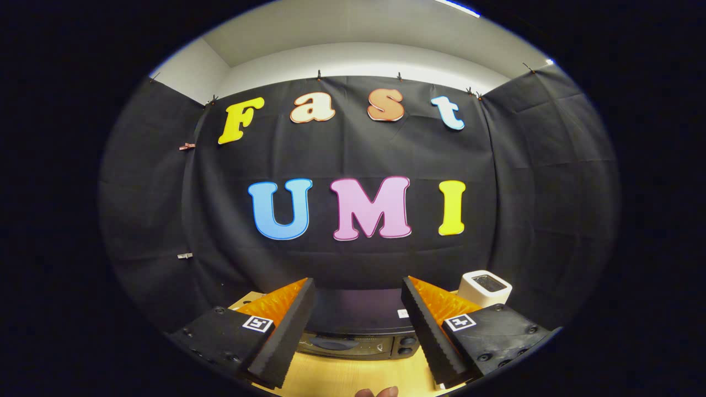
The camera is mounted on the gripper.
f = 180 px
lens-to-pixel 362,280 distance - 793 millimeters
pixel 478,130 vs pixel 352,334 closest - pixel 352,334
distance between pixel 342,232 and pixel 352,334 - 546 millimeters
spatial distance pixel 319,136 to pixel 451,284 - 1121 millimeters
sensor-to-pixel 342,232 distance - 798 millimeters
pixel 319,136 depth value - 809 millimeters
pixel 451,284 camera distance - 796 millimeters
